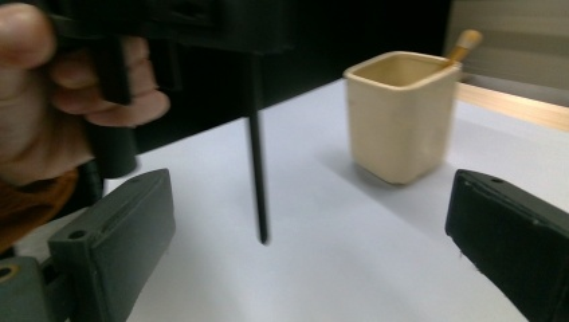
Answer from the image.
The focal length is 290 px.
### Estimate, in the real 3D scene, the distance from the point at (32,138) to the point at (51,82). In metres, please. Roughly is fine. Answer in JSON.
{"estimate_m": 0.03}

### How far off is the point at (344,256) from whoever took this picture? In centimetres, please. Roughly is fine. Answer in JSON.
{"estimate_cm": 25}

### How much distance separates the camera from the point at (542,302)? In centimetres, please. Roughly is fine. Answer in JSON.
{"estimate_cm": 6}

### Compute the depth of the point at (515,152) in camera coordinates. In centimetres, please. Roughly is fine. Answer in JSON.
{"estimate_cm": 31}

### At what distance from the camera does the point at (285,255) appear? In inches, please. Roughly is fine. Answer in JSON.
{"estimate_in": 10}

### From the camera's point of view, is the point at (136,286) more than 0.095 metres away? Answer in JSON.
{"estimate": false}

